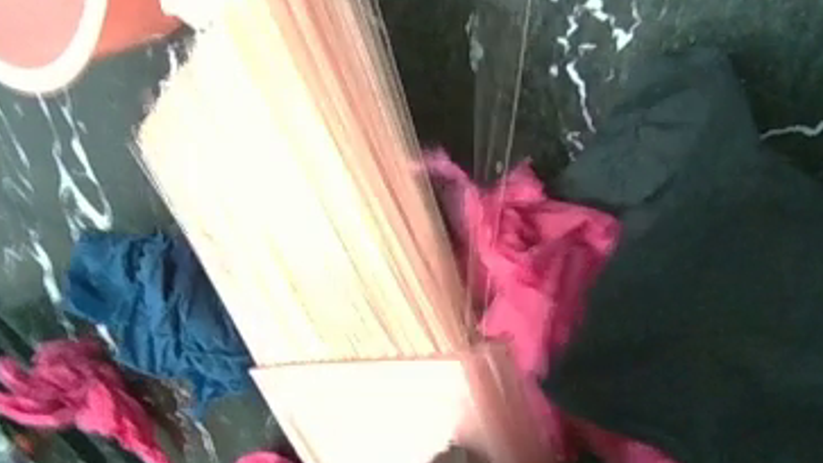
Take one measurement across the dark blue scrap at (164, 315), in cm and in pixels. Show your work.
True span: about 5.7 cm
Endpoints: (83, 234), (240, 391)
Span in pixels = sqrt((240 - 83)^2 + (391 - 234)^2) = 222 px
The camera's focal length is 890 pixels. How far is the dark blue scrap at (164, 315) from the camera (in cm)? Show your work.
Depth = focal length * true span / span in pixels = 890 * 5.7 / 222 = 22.9 cm
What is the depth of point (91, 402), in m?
0.31
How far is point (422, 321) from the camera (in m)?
0.14
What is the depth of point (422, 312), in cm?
13.9
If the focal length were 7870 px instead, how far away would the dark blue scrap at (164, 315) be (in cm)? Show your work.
Depth = focal length * true span / span in pixels = 7870 * 5.7 / 222 = 202.1 cm
